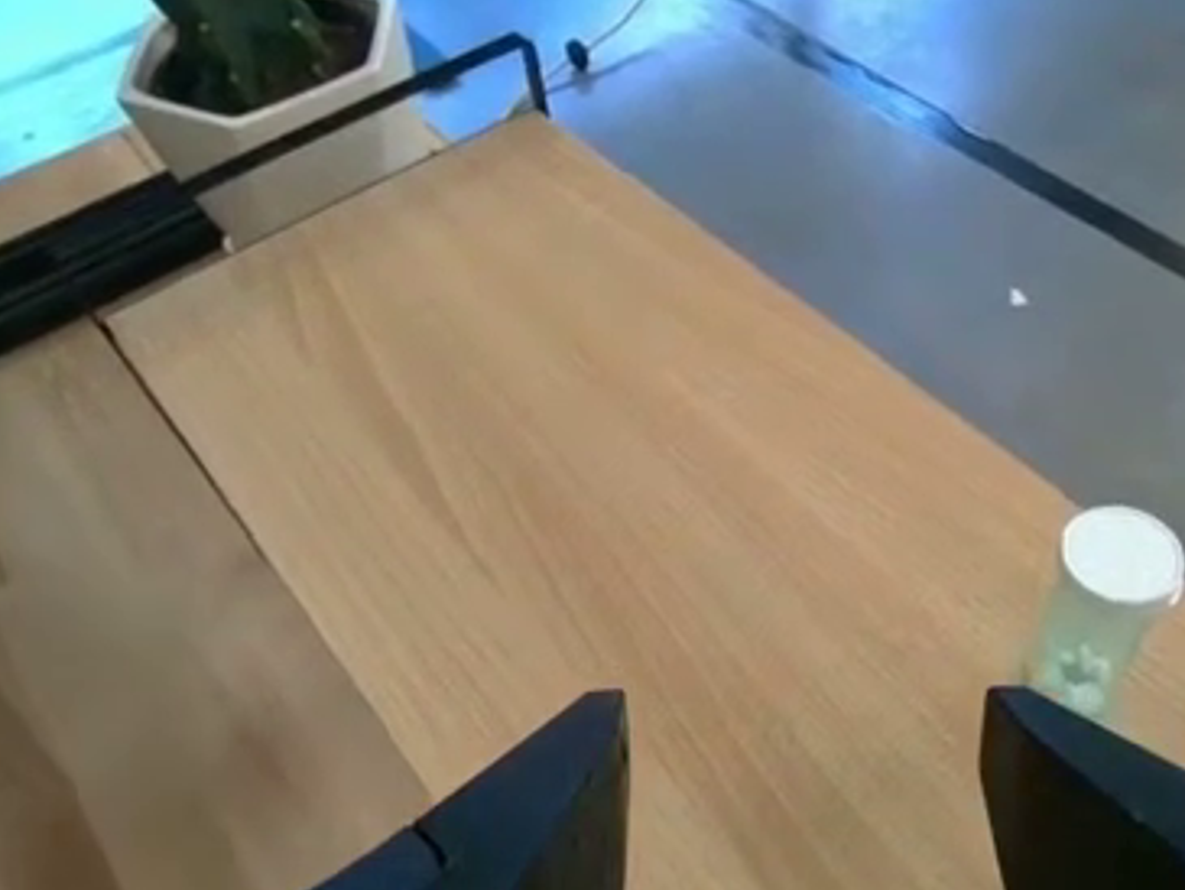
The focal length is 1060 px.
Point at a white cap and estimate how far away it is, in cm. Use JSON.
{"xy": [1124, 553], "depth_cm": 23.1}
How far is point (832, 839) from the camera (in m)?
0.259
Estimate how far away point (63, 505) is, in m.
0.538
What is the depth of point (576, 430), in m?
0.346
